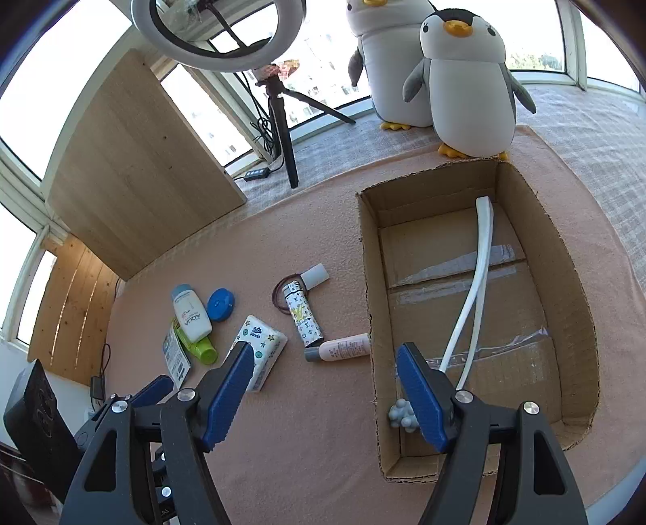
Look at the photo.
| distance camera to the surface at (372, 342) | 170mm. |
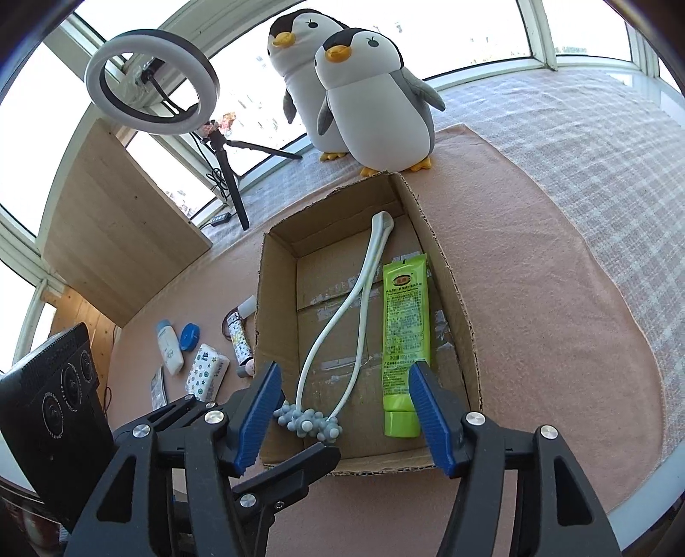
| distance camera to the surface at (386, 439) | 194mm. |
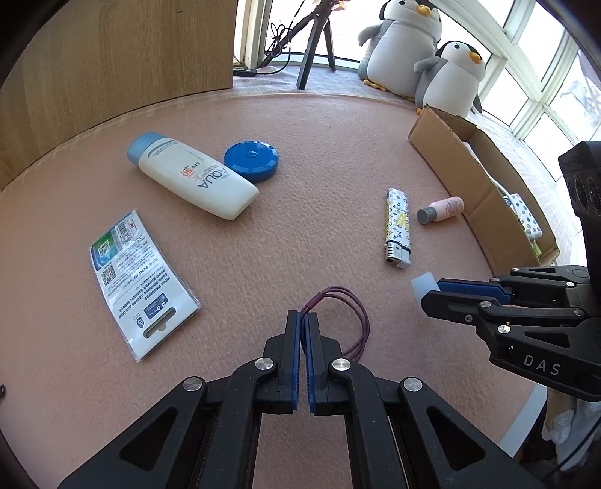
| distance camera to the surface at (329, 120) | 267mm. |
